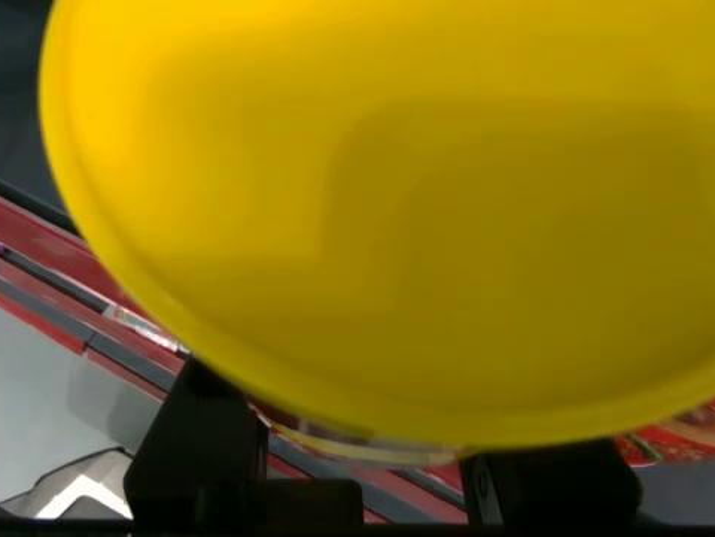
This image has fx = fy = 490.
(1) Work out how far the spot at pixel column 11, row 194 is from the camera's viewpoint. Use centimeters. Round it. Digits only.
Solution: 31
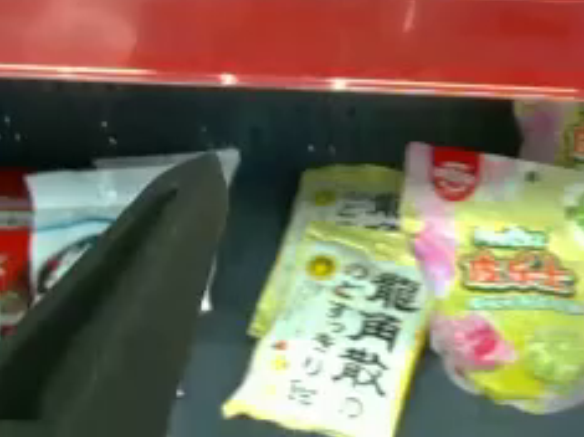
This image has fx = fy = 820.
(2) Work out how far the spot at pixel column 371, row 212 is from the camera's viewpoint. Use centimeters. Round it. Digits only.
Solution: 73
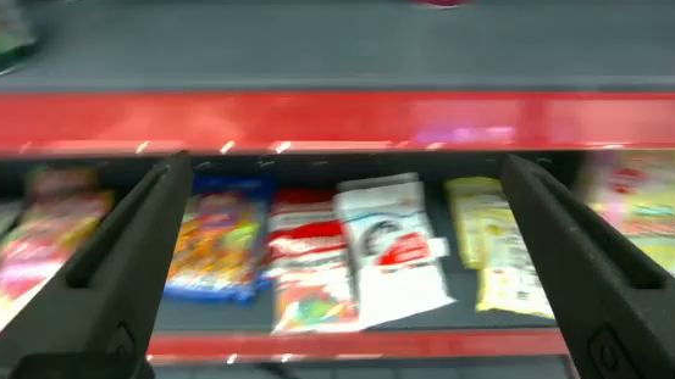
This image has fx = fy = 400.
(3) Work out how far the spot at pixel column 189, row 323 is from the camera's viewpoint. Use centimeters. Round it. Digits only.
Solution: 57
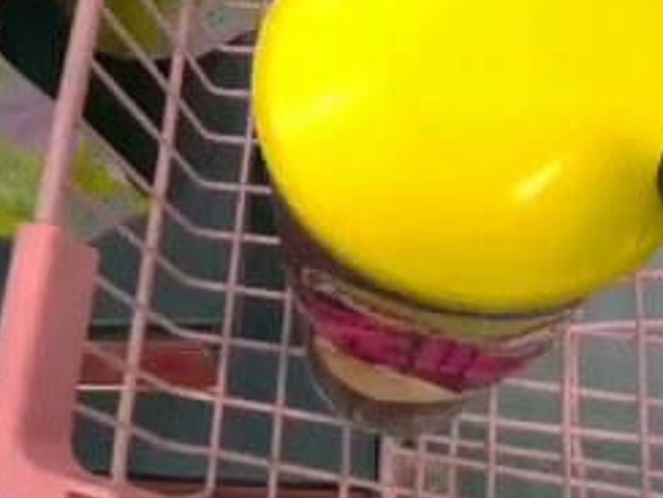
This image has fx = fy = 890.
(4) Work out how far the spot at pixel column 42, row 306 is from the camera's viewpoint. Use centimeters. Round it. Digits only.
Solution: 23
